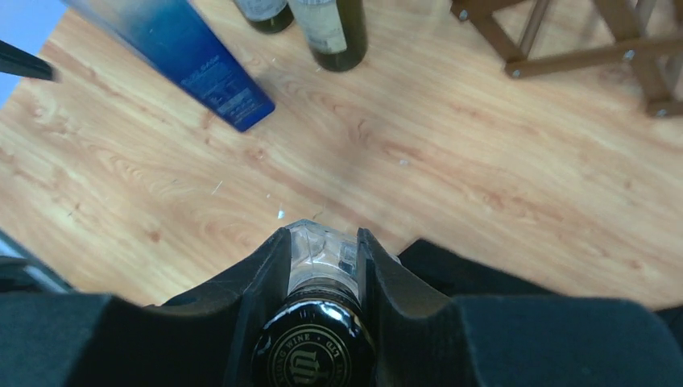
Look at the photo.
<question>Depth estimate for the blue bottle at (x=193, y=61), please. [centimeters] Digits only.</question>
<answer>30.3</answer>
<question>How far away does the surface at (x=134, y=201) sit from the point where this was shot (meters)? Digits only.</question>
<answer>0.463</answer>
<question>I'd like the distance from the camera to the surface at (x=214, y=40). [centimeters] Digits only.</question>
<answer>30.0</answer>
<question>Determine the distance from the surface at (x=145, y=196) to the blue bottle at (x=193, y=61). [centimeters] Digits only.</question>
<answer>23.9</answer>
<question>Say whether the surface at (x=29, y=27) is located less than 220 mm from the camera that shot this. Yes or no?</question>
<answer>no</answer>
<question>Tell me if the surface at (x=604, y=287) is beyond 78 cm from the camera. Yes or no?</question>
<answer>no</answer>
